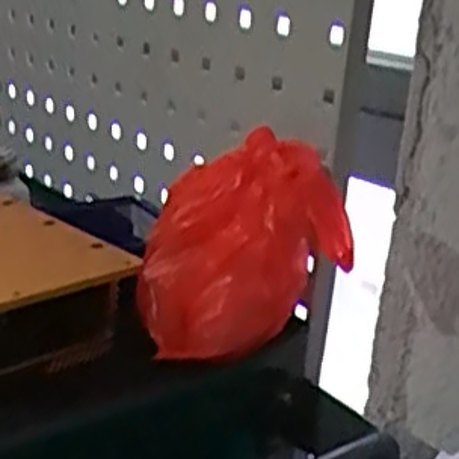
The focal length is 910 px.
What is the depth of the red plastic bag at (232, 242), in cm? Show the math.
Opposite edges: (250, 131), (250, 351)
True size ≈ 14.0 cm
Apparent size = 351 − 131 = 220 px
Depth = focal length × true size ÷ apparent size = 910 × 14.0 ÷ 220 = 57.9 cm
